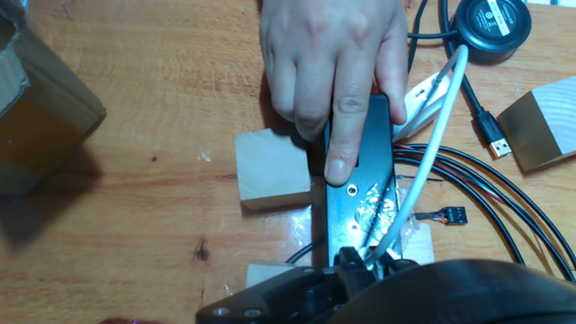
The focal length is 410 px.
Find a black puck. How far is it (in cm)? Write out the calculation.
Position in the image: (490, 22)
Endpoints: (459, 31), (529, 31)
Span in pixels = 529 − 459 = 70 px
Physical span ≈ 5.5 cm
Distance = focal length × physical span / span in pixels = 410 × 5.5 / 70 = 32.2 cm
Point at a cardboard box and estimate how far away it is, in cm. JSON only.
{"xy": [52, 112], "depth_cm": 28.7}
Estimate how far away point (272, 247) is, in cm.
31.1
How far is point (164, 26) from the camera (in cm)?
36.5
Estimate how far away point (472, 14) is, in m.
0.330
